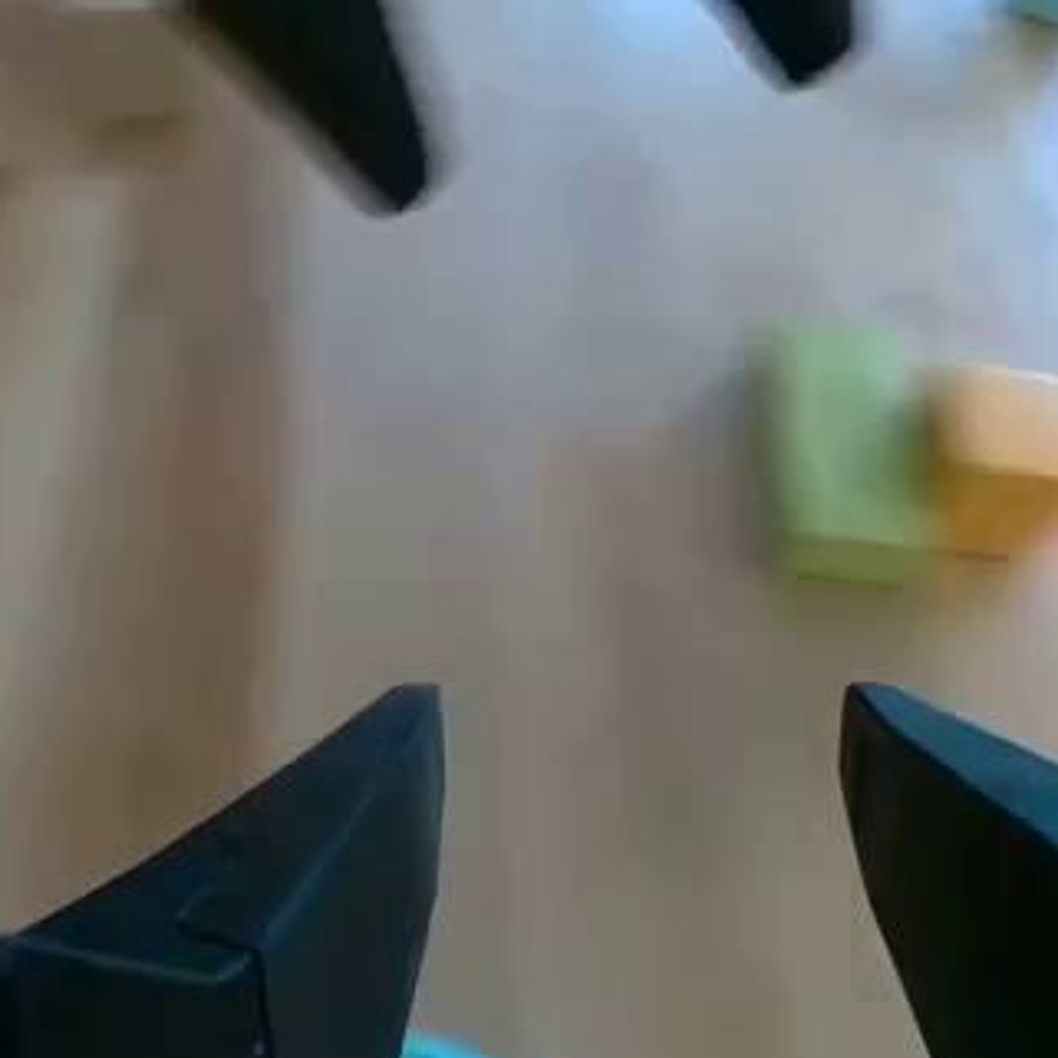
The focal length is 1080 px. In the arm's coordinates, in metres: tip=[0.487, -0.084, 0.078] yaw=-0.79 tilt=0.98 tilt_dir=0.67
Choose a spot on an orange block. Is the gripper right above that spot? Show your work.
Orange block: at (1006, 459)
Where the gripper would land: (537, 932)
Error right in the picture ≈ 0.086 m
Error up in the picture ≈ 0.085 m
Picture right, in the arm's axes = (cos(yaw), sin(yaw)) = (cos(-0.79), sin(-0.79)) = (0.704, -0.710)
Picture up, in the arm's axes = (-sin(yaw), cos(yaw)) = (0.710, 0.704)
Move = error right × picture right + error up × picture up = 0.086 × (0.704, -0.710) + 0.085 × (0.710, 0.704) = (0.121, -0.001) m
Target = tip + move = (0.487, -0.084) + (0.121, -0.001) = (0.608, -0.085) m
Distance to move = √(0.121² + (-0.001)²) = 0.121 m
Lined up (within 0.02 m)? 0.121 ≥ 0.02, so no
